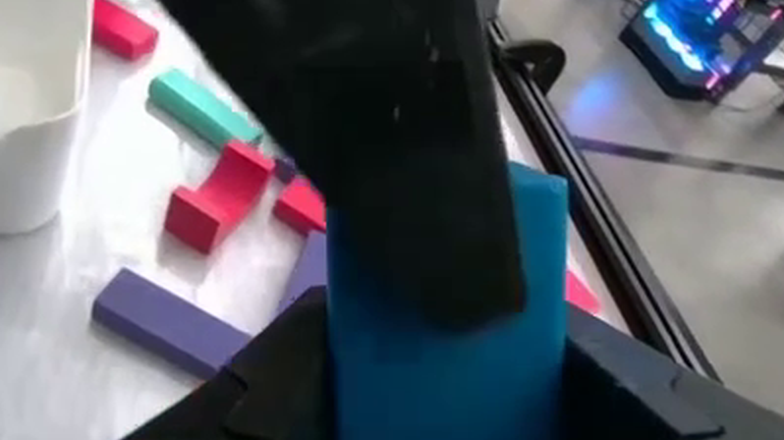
Query: Does the TCP fall short of the green block at (181, 97) after 9 inches along its heading? Return a boolean.
Result: true
Query: Relative to the gripper, how far over to the left or right is the green block at (181, 97)?
Result: 4.7 inches to the left
Query: Determine how far the end effector tips are from the blue block at (447, 393).
Result: about 1.1 inches
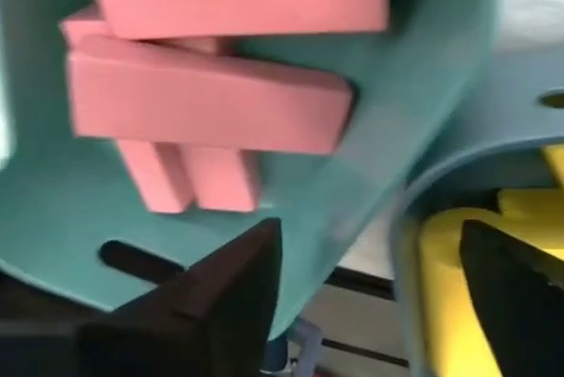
Query: Does the TCP fall short of the teal tray at (53, 203) after 2 inches along its heading? Return a boolean.
Result: false
Query: Relative to the gripper, how far over to the left or right is the teal tray at (53, 203)?
Result: 4.0 inches to the left
Query: Determine how far the end effector tips are from the pink block at (324, 1).
Result: about 2.4 inches
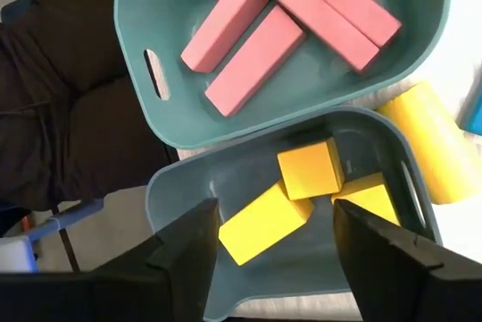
Query: Does the TCP fall short of the yellow cylinder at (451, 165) after 3.4 inches along its heading? Return a boolean.
Result: false
Query: Relative to the gripper, how far over to the left or right is the yellow cylinder?
Result: 3.4 inches to the right
Query: Determine how far the end effector tips are from the pink block at (230, 18).
Result: about 4.9 inches
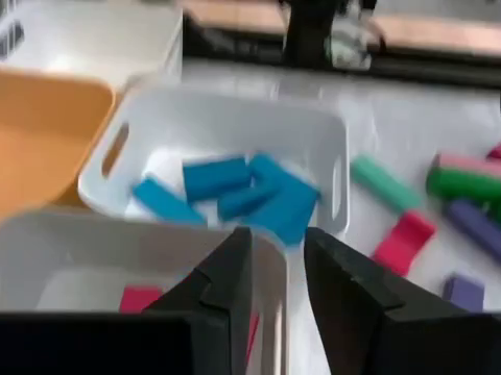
Query: Does the TCP fall short of the blue block at (214, 177) after 4.7 inches along its heading? Return a boolean.
Result: true
Query: Relative to the gripper, how far over to the left or right is the blue block at (214, 177)?
Result: 1.4 inches to the left
Query: Determine how far the end effector tips are from the green block at (453, 183).
Result: about 11.7 inches
